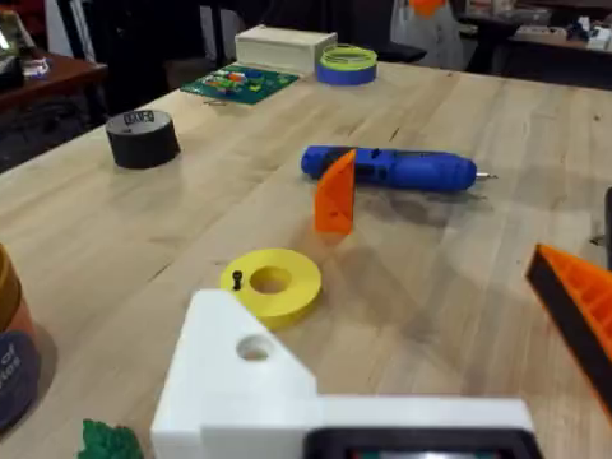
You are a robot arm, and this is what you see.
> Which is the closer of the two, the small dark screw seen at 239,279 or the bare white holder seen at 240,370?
The bare white holder.
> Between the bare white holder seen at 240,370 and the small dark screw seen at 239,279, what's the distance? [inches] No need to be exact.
11 inches.
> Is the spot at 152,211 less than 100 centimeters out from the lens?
Yes.
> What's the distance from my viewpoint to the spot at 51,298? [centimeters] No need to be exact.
42 centimeters.
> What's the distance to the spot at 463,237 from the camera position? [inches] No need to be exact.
19 inches.
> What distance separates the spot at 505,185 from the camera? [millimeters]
564 millimeters.
